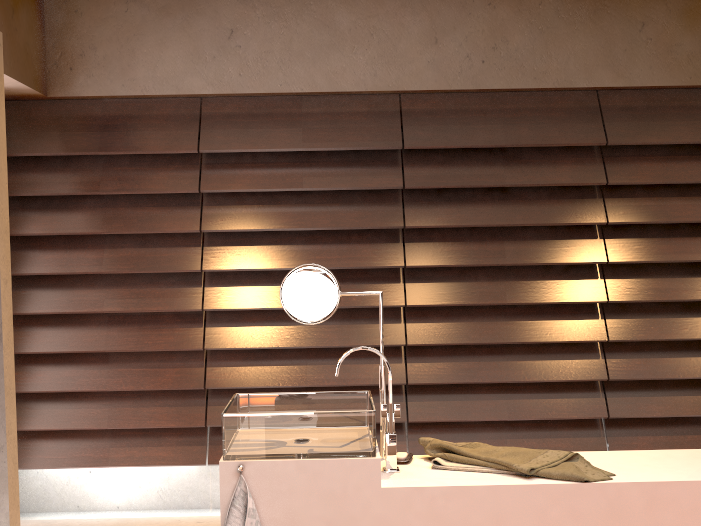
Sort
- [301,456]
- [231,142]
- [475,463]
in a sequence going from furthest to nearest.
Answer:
1. [231,142]
2. [475,463]
3. [301,456]

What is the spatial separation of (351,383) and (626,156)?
5.71ft

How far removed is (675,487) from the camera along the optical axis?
233 cm

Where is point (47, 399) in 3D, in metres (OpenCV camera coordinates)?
(-1.49, 0.67, 4.31)

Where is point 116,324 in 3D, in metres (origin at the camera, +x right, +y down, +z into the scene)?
(-1.15, 0.30, 4.30)

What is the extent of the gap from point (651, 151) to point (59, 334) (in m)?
3.03

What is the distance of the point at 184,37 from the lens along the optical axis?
430cm

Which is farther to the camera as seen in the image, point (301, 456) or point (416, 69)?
point (416, 69)

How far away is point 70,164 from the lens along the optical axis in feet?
14.1

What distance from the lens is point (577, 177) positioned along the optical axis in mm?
4289

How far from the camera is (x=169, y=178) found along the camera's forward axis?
4264mm

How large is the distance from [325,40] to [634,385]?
228 centimetres

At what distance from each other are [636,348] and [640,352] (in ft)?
0.09

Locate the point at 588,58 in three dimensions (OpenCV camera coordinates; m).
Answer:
(1.16, -1.00, 4.34)

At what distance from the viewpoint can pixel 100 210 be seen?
14.1 feet

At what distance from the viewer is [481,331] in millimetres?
4303

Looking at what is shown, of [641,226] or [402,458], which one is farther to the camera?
[641,226]

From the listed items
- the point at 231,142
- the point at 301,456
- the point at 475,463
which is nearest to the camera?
the point at 301,456

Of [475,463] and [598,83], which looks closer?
[475,463]

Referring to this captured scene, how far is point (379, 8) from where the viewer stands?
432cm

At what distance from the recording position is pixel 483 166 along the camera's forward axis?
431 cm

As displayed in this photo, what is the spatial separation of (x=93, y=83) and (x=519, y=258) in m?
2.23

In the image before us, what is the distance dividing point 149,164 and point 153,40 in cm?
60
